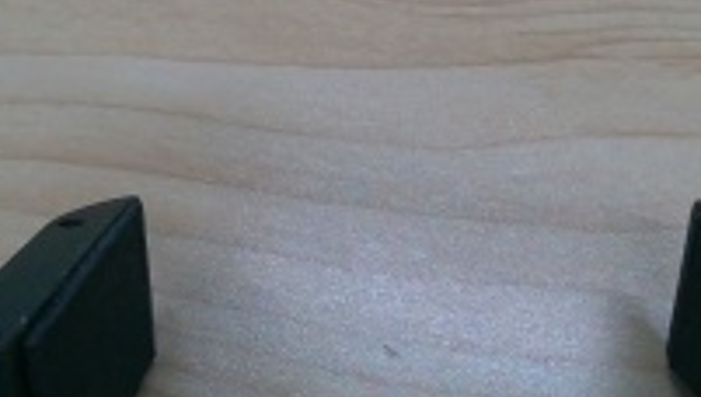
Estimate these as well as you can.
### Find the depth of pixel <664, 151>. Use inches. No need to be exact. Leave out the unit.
5

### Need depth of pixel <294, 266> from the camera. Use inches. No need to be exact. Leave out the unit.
4

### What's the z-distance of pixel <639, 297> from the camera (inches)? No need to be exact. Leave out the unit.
4

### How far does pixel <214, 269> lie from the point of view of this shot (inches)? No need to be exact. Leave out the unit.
4

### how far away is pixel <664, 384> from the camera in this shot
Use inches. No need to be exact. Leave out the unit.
4

